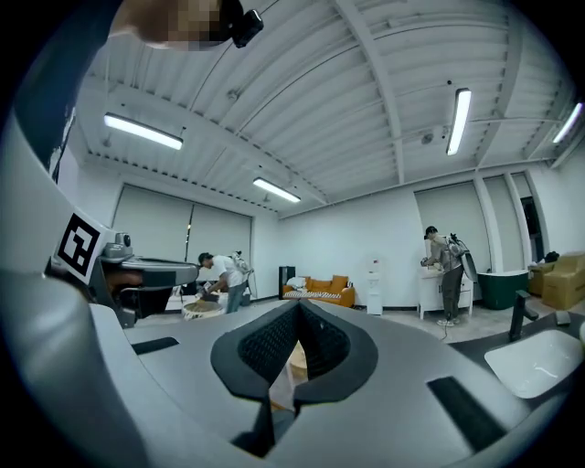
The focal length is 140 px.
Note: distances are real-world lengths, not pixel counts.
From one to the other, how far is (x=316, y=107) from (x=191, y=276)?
6.287ft

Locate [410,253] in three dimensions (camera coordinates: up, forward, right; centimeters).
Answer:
(-39.6, 231.0, 221.5)

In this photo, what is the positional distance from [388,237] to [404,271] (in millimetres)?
773

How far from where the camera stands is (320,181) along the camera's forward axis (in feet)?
9.445

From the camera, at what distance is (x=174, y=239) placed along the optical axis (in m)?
2.460

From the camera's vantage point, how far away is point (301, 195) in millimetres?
3506

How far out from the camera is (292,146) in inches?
75.25

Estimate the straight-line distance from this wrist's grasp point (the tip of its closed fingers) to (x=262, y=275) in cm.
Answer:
409.9

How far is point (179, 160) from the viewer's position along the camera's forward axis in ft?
6.069

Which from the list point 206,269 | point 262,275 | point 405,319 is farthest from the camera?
point 262,275

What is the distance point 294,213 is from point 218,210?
85.47 inches

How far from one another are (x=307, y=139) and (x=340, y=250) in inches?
98.12

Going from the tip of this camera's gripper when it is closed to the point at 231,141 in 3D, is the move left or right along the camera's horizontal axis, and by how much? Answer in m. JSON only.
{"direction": "left", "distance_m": 0.904}

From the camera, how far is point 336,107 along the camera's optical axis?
1252 mm

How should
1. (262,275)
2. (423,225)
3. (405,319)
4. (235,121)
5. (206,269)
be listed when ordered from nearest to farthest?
(235,121), (405,319), (423,225), (206,269), (262,275)

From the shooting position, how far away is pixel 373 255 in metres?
2.771

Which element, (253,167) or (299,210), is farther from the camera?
(299,210)

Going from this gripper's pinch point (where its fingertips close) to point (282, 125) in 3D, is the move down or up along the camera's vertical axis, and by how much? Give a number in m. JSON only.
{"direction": "up", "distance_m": 1.450}

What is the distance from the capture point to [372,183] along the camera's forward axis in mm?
2826

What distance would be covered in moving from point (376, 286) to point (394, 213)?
5.169 ft

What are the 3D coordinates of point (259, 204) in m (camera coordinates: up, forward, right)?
(0.890, 4.060, -1.208)

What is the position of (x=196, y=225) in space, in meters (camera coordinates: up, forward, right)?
(0.200, 2.878, -2.436)

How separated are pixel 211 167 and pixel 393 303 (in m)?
4.451

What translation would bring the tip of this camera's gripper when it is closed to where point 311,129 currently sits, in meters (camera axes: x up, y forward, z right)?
(1.442, 1.484, 0.167)

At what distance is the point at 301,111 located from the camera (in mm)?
1323

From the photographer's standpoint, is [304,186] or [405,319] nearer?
[405,319]

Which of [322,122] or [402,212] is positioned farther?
[402,212]
